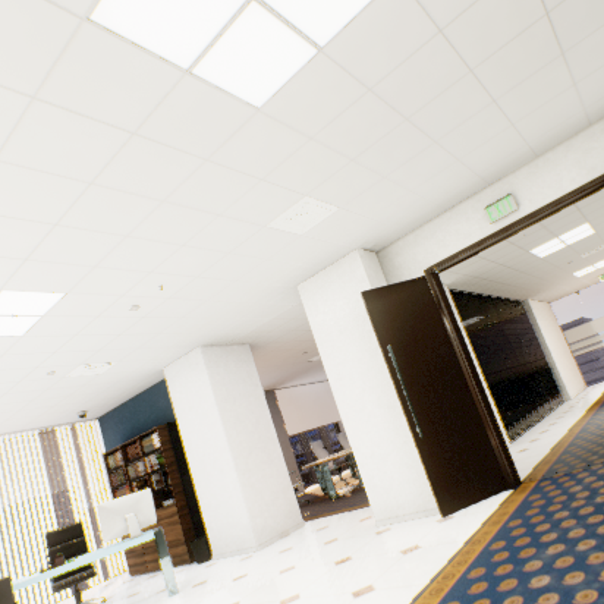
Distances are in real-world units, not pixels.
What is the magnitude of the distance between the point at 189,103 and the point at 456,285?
6862 millimetres

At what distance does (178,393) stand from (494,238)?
516 centimetres

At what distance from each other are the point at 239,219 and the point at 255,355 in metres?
5.13

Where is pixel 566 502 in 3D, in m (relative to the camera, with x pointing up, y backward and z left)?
(-1.59, -3.42, -2.11)

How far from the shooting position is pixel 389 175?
13.3 ft

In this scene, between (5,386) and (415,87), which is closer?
(415,87)

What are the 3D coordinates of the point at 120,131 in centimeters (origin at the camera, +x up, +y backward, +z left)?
(91, -275, 97)

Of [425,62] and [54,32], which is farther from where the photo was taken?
[425,62]

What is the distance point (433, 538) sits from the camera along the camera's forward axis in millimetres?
3795

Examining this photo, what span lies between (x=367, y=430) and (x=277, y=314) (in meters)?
2.32

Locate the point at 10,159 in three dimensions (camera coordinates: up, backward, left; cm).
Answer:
(74, -272, 152)

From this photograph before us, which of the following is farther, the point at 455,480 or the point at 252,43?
the point at 455,480

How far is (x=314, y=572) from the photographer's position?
411 centimetres

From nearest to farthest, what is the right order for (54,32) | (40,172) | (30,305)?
(54,32)
(40,172)
(30,305)

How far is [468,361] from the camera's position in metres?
4.94

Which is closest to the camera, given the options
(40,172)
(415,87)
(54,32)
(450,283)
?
(54,32)

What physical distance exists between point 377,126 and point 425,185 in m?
1.23

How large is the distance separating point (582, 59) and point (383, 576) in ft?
13.2

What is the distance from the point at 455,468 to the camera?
14.8 feet

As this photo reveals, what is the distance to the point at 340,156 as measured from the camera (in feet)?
11.7

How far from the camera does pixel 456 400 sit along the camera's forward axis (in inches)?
188

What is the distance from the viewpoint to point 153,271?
174 inches

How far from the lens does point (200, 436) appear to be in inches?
277
